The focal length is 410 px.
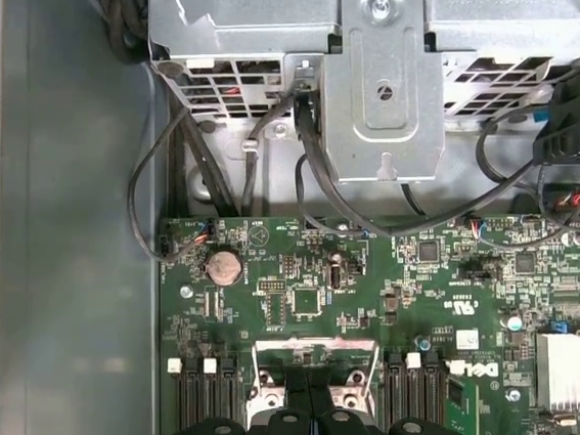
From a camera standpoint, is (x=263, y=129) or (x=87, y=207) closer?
(x=87, y=207)

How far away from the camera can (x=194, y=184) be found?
26.3cm

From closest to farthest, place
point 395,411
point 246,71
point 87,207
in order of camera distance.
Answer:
point 87,207 → point 246,71 → point 395,411

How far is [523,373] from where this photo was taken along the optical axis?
0.789 feet

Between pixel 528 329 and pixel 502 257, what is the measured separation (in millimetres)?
45

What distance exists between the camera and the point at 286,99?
21.6 centimetres

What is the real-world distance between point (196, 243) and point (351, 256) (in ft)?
0.30

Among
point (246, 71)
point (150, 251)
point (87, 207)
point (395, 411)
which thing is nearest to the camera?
point (87, 207)

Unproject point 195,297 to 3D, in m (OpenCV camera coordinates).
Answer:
(-0.057, 0.048, 0.243)

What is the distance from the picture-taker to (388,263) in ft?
0.80

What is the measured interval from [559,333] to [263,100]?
0.22m

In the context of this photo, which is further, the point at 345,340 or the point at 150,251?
the point at 345,340

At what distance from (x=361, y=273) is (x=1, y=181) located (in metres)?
0.19

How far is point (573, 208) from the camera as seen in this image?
24.0 centimetres

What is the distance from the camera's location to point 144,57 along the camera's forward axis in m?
0.21

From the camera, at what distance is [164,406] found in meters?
0.24

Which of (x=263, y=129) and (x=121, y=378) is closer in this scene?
(x=121, y=378)

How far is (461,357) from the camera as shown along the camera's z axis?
241 mm

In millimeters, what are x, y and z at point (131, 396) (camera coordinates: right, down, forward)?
(-81, 92, 202)

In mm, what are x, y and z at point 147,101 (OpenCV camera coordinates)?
(-83, -67, 236)

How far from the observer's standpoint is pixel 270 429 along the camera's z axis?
0.329 feet

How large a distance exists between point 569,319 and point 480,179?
0.10 meters

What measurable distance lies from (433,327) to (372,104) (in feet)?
0.47
